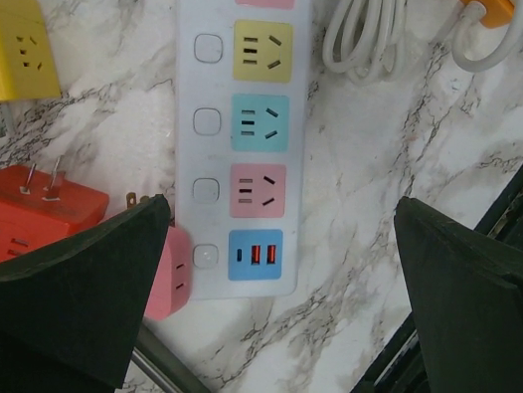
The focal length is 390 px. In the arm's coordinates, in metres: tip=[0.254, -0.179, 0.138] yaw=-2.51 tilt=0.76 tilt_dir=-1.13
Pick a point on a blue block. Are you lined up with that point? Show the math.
Blue block: at (243, 269)
Going straight down, the gripper lands at: (263, 170)
Error right in the picture: about -0.014 m
Error up in the picture: about -0.064 m
Picture right, in the arm's axes = (cos(yaw), sin(yaw)) = (cos(-2.51), sin(-2.51)) = (-0.807, -0.590)
Picture up, in the arm's axes = (-sin(yaw), cos(yaw)) = (0.590, -0.807)
Move = error right * picture right + error up * picture up = -0.014 * (-0.807, -0.590) + (-0.064) * (0.590, -0.807) = (-0.026, 0.060) m
Goal = tip + move = (0.254, -0.179) + (-0.026, 0.060) = (0.228, -0.119) m
Length of the move = sqrt((-0.026)^2 + 0.060^2) = 0.065 m
Lined up (within 0.02 m)? 0.065 >= 0.02, so no
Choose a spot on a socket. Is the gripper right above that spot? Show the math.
Socket: at (262, 42)
Going straight down, the gripper lands at: (263, 170)
Error right in the picture: about 0.001 m
Error up in the picture: about 0.075 m
Picture right, in the arm's axes = (cos(yaw), sin(yaw)) = (cos(-2.51), sin(-2.51)) = (-0.807, -0.590)
Picture up, in the arm's axes = (-sin(yaw), cos(yaw)) = (0.590, -0.807)
Move = error right * picture right + error up * picture up = 0.001 * (-0.807, -0.590) + 0.075 * (0.590, -0.807) = (0.043, -0.061) m
Goal = tip + move = (0.254, -0.179) + (0.043, -0.061) = (0.297, -0.240) m
Length of the move = sqrt(0.043^2 + (-0.061)^2) = 0.075 m
Lined up (within 0.02 m)? 0.075 >= 0.02, so no
